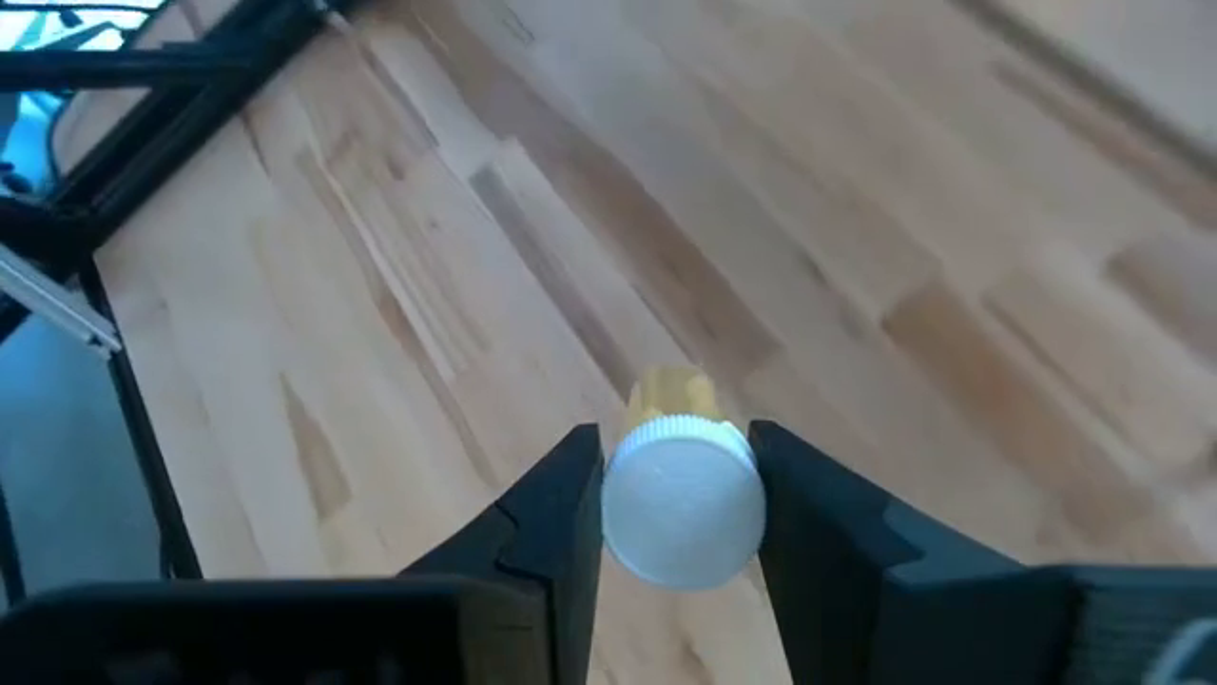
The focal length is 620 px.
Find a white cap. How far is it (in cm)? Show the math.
Location: (681, 495)
Endpoints: (682, 415), (682, 588)
Apparent size = 588 - 415 = 173 px
True size ≈ 2.6 cm
Distance = focal length · true size / apparent size = 620 · 2.6 / 173 = 9.3 cm
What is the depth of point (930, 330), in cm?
31.0
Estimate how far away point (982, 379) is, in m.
0.298
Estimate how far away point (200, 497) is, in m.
0.440
